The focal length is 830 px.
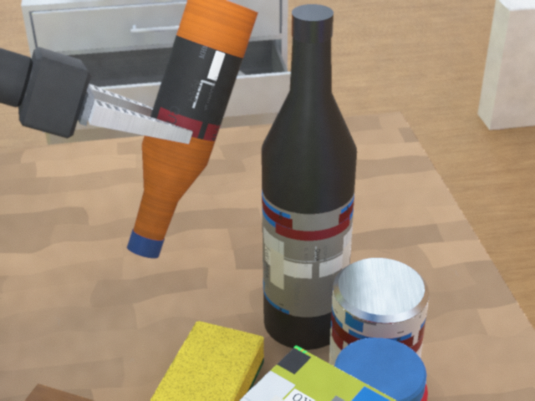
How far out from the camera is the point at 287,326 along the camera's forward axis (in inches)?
28.56

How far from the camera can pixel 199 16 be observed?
0.680 meters

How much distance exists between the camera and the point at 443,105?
2.974 meters

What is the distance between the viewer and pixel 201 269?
0.828 m

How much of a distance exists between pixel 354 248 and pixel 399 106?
218.7 centimetres

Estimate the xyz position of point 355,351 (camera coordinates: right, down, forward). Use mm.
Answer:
(63, 107, 591)

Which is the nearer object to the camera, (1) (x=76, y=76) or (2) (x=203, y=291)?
(1) (x=76, y=76)

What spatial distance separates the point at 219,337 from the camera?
0.707 metres

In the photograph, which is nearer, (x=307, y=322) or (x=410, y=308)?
(x=410, y=308)

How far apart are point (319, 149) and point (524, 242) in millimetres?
1849

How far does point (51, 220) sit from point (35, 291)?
0.113 metres

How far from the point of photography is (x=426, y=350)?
736 mm

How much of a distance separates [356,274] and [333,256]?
0.118ft

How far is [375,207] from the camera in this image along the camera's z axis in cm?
91.0

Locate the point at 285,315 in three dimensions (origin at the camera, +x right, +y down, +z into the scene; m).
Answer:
(0.016, 0.099, 0.720)

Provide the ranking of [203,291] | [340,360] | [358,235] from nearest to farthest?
[340,360] < [203,291] < [358,235]

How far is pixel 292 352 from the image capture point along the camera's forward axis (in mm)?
442
